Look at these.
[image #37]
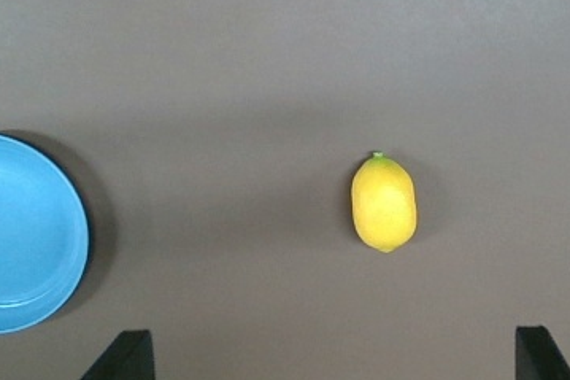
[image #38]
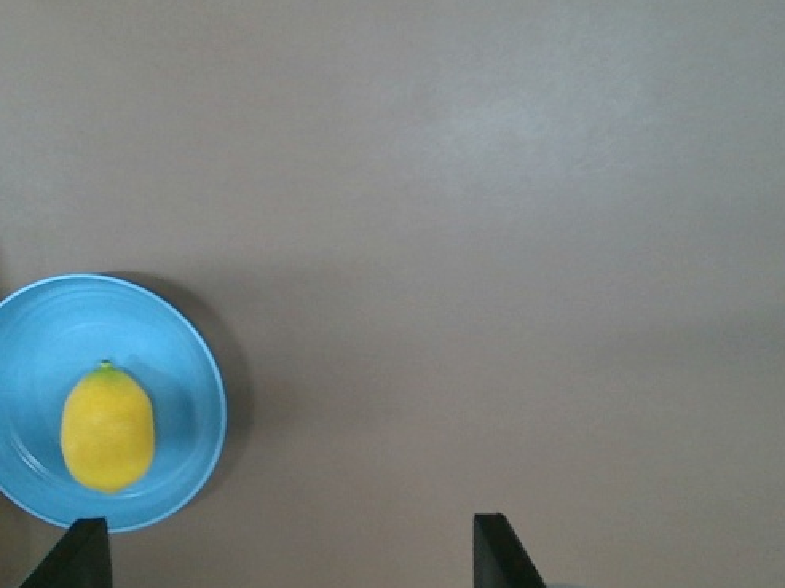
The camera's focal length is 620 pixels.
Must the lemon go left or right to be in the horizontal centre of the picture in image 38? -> Right
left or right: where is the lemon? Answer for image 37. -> Right
